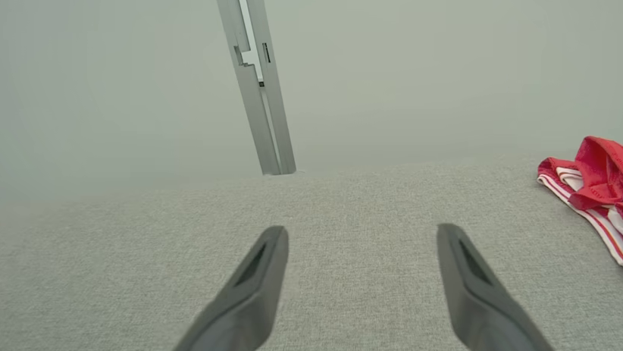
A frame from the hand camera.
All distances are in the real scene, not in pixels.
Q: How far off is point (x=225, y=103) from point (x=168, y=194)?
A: 34.5 centimeters
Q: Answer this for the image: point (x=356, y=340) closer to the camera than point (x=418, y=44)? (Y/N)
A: Y
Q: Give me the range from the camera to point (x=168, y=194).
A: 48.8 centimeters
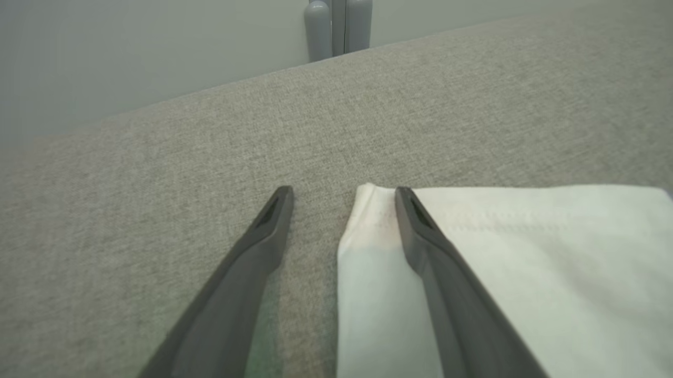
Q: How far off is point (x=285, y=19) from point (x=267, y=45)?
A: 5.1 centimeters
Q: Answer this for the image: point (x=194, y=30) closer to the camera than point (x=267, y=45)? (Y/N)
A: Y
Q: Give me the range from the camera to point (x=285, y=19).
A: 37.3 centimeters
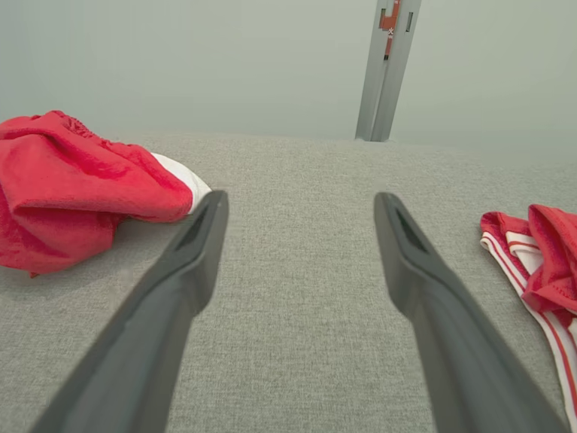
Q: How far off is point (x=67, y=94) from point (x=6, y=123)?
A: 54.0 centimeters
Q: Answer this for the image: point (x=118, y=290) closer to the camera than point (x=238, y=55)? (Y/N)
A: Y
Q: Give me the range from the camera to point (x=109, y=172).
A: 26.4 centimeters
